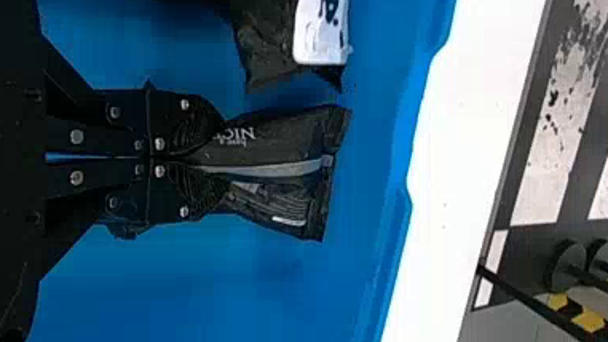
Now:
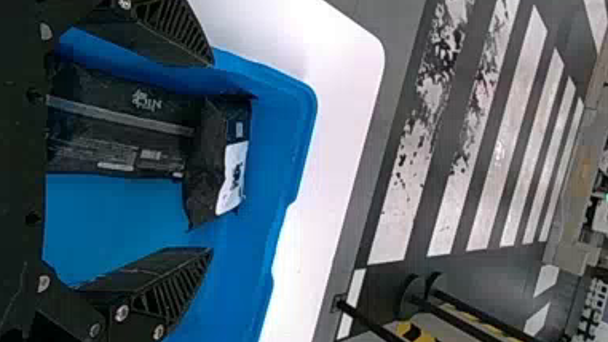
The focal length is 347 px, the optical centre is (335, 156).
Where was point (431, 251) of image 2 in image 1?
[594, 213]
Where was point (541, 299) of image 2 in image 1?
out of view
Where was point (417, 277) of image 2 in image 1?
[574, 244]
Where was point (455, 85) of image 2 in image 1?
out of view
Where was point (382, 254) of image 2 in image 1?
[528, 214]
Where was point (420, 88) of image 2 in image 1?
[579, 1]
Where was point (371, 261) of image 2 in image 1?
[514, 221]
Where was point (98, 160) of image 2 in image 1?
out of view
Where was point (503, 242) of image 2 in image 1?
out of view
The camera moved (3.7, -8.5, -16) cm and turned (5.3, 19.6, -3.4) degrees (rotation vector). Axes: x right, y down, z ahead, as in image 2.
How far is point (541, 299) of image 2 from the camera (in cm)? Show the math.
In image 1: out of view, so can't triangulate
Depth by eye ≈ 631.8 cm
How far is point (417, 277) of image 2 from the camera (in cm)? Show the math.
In image 1: (574, 244)
Lens distortion: small
Corrected for the turn = (574, 244) rotated by (-5.3, -19.6, 3.4) degrees = (426, 273)
Parallax in x = 426 − 417 = 9 px, too small to triangulate
Depth by eye ≈ 245.0 cm
